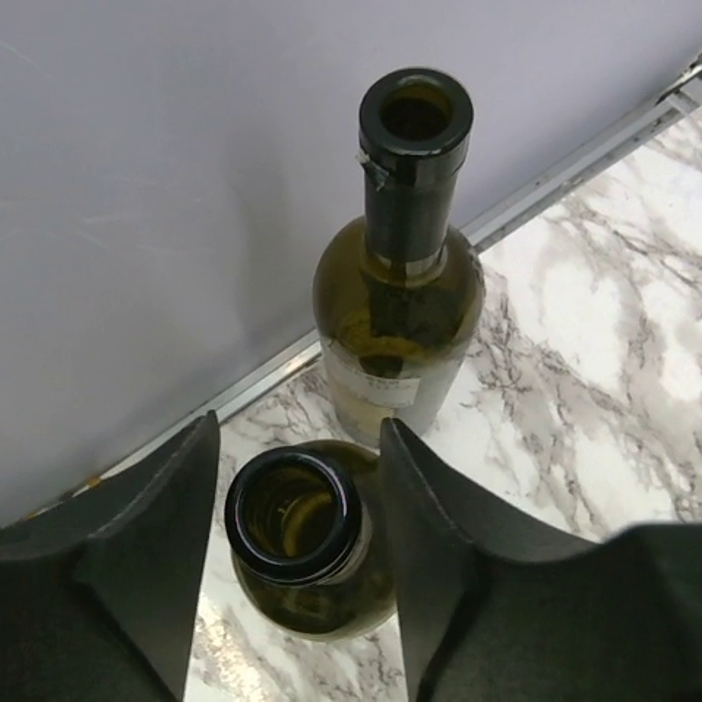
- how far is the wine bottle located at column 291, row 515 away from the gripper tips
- Looks like 32 millimeters.
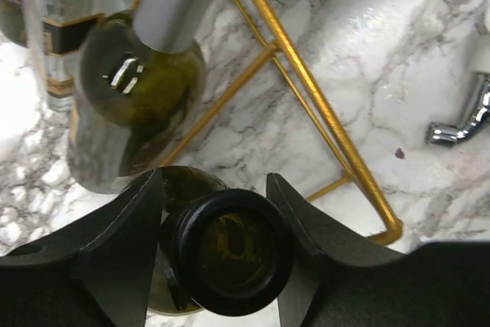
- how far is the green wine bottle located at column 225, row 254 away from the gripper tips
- Looks like 50 millimeters.
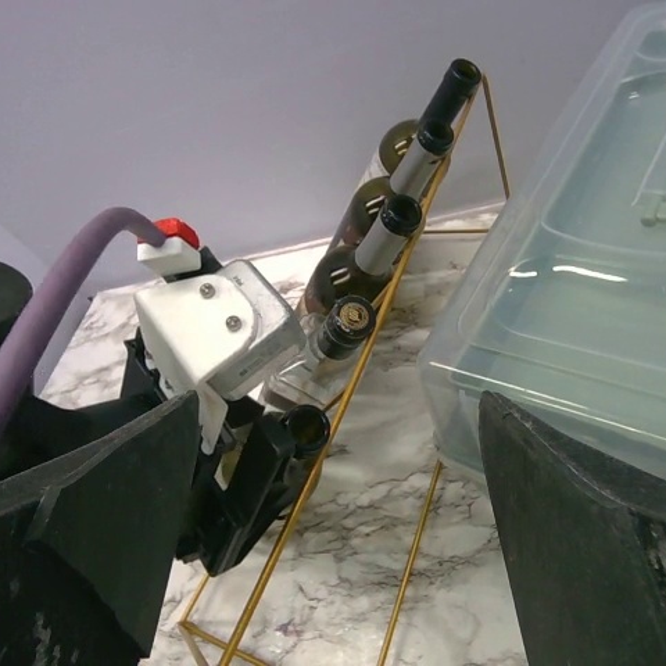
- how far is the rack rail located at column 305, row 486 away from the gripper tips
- Looks like 172 millimeters.
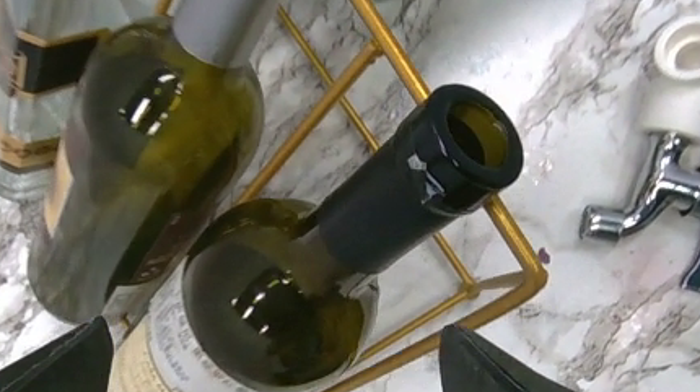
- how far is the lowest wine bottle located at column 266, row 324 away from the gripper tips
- Looks like 62 millimeters.
